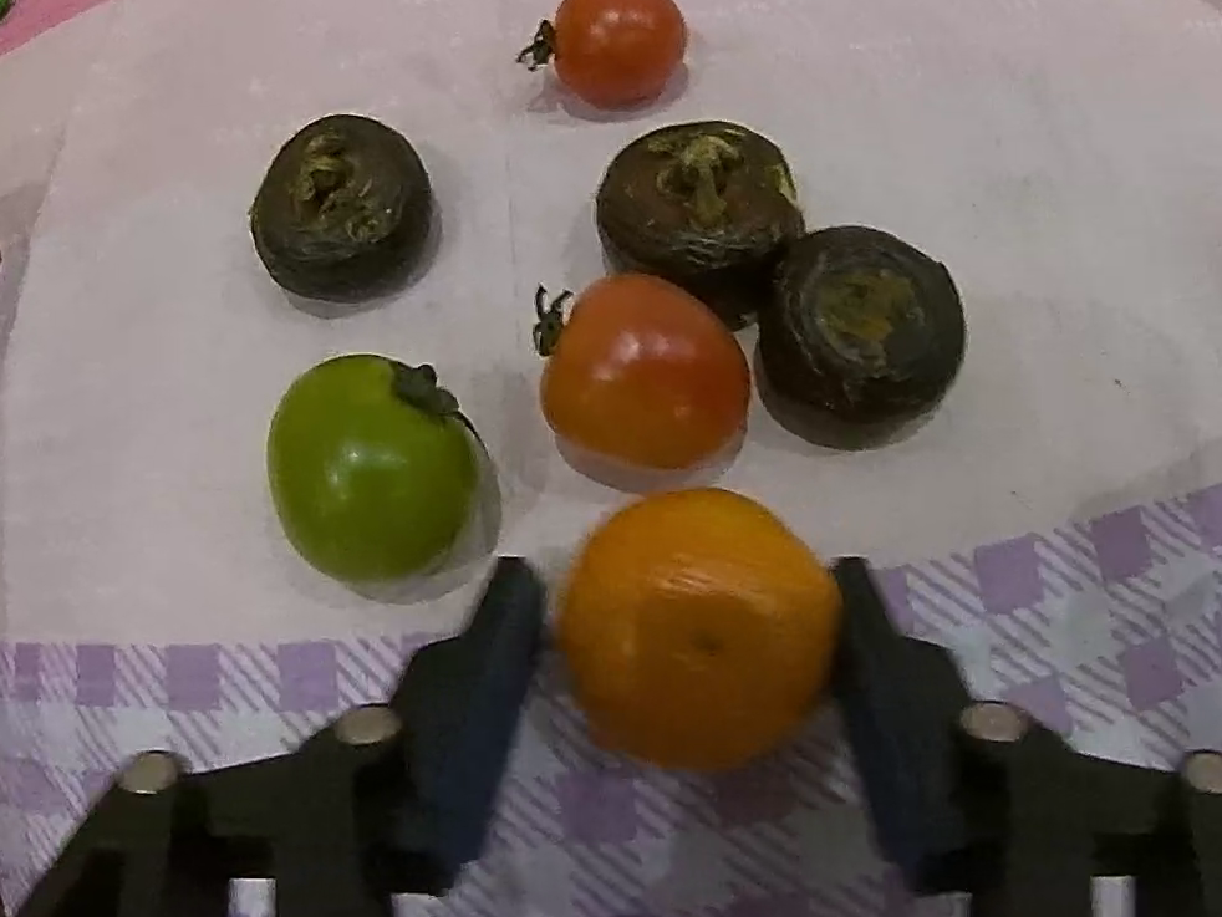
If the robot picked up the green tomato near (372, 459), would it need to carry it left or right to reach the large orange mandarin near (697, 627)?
Right
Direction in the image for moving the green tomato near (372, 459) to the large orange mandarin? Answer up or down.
Down
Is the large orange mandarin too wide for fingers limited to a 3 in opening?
No
